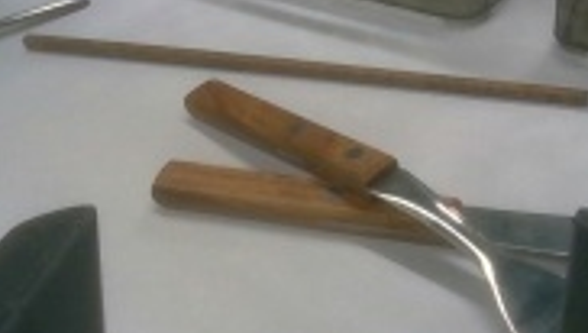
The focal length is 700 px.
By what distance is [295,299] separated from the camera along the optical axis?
194mm

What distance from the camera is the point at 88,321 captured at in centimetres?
9.1

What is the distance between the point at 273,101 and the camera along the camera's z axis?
264mm

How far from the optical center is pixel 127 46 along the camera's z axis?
0.312m

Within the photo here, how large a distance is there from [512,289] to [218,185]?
9.3cm

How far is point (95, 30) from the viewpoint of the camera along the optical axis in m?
0.337

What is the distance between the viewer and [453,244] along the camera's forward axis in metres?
0.191

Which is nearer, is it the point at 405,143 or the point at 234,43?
the point at 405,143

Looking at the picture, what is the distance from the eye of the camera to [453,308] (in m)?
0.182

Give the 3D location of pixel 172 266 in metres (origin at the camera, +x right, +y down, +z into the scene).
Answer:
(-0.037, 0.031, 0.213)

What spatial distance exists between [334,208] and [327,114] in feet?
0.185

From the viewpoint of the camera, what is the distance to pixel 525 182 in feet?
0.690

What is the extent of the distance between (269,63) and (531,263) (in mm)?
136

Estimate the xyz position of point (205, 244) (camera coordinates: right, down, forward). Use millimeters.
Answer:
(-28, 24, 217)

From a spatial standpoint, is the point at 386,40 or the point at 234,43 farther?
the point at 234,43

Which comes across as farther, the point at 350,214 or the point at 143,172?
the point at 143,172

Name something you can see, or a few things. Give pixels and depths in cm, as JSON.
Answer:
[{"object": "fork", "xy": [311, 147], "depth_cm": 21.4}]

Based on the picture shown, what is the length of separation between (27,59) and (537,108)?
22.9 cm
